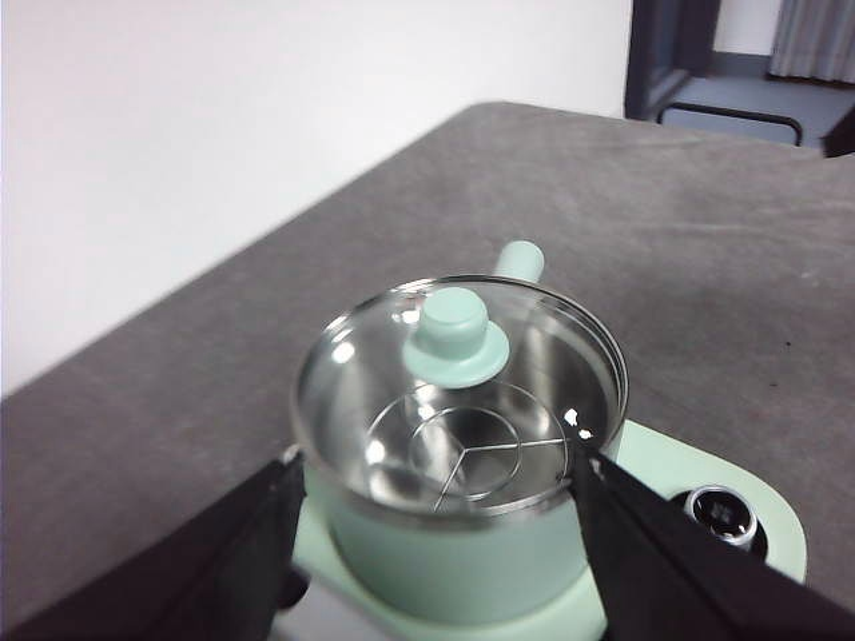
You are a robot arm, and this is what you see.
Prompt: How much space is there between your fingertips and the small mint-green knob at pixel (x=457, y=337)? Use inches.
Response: 5.6 inches.

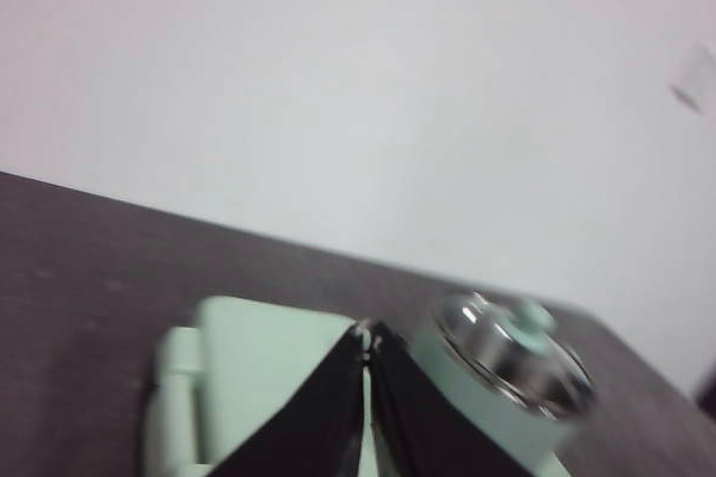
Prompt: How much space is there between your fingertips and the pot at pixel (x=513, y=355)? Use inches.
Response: 15.9 inches.

